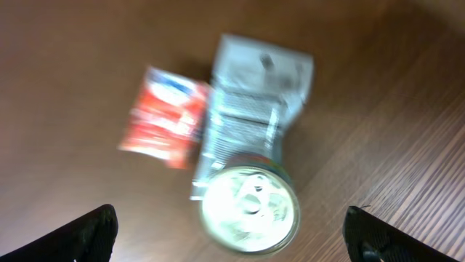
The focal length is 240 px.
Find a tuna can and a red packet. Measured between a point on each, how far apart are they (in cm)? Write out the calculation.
Tuna can: at (249, 204), depth ≈ 17.8 cm
Red packet: at (168, 110), depth ≈ 19.2 cm
Offset in the image plane ≈ 9.7 cm
Depth offset = 19.2 − 17.8 = 1.4 cm
Straight-line distance = √(offset in the image plane² + depth offset²) = √(9.7² + 1.4²) = 9.8 cm
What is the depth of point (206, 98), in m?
0.196
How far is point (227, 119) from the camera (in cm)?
20.6
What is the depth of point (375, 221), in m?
0.077
